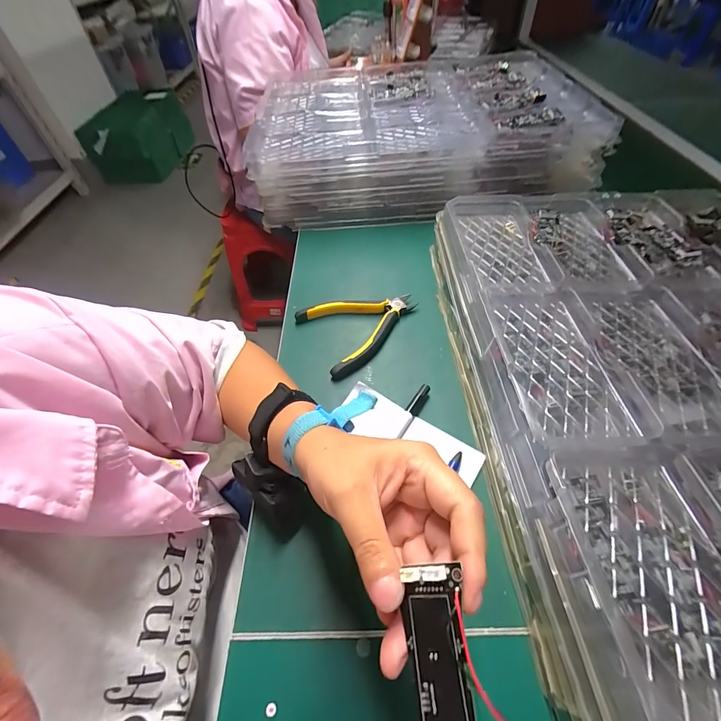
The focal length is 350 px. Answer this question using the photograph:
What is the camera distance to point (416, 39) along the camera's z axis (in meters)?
0.804

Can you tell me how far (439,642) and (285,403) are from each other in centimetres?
17.4

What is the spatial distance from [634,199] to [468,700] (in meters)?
0.600

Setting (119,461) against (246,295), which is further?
(246,295)

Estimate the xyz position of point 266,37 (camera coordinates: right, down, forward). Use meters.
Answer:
(-0.215, -0.740, 0.793)

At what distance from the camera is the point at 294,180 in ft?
1.750

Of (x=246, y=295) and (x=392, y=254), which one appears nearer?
(x=392, y=254)

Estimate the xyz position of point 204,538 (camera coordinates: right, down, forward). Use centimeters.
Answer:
(-12.5, 14.3, 27.7)

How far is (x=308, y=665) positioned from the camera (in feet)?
0.770

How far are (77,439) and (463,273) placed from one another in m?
0.365

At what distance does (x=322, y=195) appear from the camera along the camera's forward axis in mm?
557

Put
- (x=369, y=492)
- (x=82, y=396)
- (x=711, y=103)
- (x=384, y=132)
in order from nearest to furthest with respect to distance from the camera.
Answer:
(x=369, y=492) < (x=82, y=396) < (x=384, y=132) < (x=711, y=103)

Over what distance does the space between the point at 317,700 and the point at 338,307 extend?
0.362 meters

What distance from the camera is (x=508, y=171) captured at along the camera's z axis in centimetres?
54.1

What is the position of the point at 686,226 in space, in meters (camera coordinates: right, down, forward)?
(0.423, -0.174, 0.450)

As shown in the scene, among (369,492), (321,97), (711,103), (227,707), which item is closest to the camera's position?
(369,492)

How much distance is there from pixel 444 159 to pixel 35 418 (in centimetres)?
56.3

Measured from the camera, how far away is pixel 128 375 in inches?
8.77

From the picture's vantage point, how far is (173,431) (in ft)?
0.910

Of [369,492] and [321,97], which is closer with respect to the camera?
[369,492]

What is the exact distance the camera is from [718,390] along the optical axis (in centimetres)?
29.3

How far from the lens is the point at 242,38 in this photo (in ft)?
2.462

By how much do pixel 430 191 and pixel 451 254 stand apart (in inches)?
7.23
